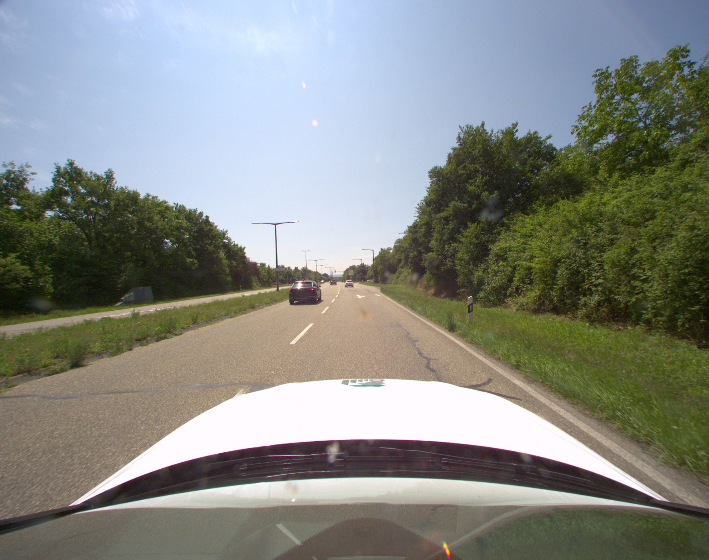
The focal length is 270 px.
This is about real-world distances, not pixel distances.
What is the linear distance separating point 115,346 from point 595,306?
1247 cm

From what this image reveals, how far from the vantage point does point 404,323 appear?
883cm

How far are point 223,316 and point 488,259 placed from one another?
580 inches

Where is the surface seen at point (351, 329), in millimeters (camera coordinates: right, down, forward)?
(-254, 1510, 8032)

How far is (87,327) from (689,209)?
1555 centimetres

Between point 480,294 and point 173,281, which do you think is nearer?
point 480,294

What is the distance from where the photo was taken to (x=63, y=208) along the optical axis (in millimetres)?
23340

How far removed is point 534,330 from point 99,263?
31.9 metres

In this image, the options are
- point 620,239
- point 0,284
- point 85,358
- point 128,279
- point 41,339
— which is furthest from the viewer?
point 128,279

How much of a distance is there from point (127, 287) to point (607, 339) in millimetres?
36319

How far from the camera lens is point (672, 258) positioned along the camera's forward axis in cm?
576

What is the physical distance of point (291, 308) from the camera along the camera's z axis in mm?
14891

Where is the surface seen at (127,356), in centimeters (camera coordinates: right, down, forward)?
(-499, 167, 570)

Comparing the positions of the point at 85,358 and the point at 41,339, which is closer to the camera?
the point at 85,358

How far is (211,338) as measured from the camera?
7.23 meters

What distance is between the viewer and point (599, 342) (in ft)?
18.3

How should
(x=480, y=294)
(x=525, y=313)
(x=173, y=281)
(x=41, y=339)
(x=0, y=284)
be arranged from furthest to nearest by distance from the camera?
(x=173, y=281) → (x=0, y=284) → (x=480, y=294) → (x=525, y=313) → (x=41, y=339)

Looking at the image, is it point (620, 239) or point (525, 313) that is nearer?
point (620, 239)

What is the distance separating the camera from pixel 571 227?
9640 mm

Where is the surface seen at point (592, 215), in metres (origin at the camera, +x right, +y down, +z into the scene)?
(8.66, -2.30, 9.85)

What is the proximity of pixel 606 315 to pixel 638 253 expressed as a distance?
252 centimetres

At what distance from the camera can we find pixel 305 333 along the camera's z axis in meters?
7.68

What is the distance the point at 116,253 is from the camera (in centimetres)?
2758
